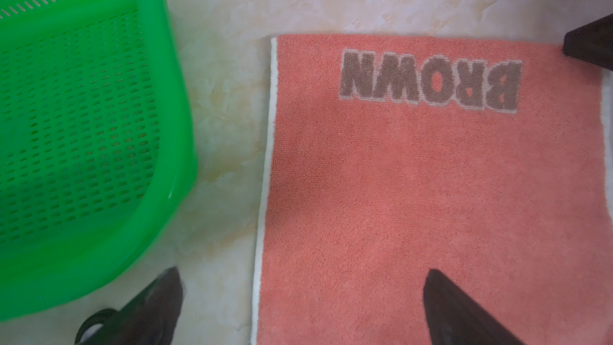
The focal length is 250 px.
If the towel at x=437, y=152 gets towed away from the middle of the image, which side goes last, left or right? Left
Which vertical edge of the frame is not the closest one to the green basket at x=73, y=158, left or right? Right
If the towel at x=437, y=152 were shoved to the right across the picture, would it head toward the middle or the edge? The edge
